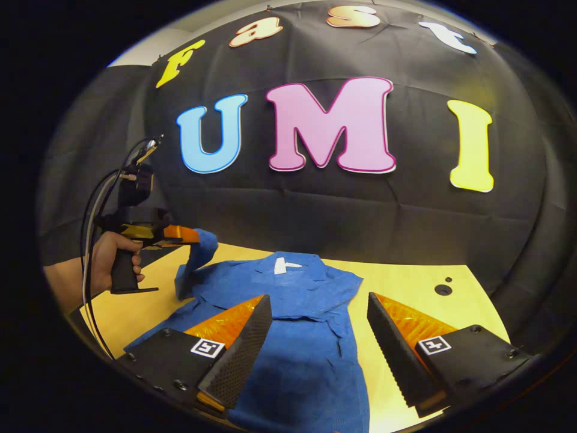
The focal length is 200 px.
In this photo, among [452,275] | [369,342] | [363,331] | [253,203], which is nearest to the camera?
[369,342]

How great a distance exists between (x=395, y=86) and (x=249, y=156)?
49.7cm

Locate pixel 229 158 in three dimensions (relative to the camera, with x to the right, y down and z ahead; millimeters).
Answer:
(-203, -220, 604)

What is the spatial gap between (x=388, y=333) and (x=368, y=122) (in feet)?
1.627

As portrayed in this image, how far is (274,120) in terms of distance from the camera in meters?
0.502

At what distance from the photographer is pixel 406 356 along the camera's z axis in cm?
5.3

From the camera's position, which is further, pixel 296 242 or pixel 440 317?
pixel 296 242

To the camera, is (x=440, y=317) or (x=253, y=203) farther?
(x=253, y=203)

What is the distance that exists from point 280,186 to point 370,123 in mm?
330

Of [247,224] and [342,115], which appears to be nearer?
[342,115]

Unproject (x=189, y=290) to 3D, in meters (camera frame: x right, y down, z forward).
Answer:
(-0.294, 0.233, 0.459)

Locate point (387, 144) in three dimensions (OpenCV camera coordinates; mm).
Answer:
(241, -212, 406)

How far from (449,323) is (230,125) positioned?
34.33 inches

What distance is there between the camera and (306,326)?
12.91 inches

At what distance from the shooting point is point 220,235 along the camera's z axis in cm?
79.4

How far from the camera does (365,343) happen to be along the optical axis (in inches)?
10.39

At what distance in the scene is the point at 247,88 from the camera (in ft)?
1.617

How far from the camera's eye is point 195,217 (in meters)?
0.808

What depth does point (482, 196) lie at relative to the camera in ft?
1.078

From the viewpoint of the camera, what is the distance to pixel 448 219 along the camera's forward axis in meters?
0.404

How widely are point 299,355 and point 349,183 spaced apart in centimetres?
47.4

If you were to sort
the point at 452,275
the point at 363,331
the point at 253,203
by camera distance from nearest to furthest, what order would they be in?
the point at 363,331
the point at 452,275
the point at 253,203

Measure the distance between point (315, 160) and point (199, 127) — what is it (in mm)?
477
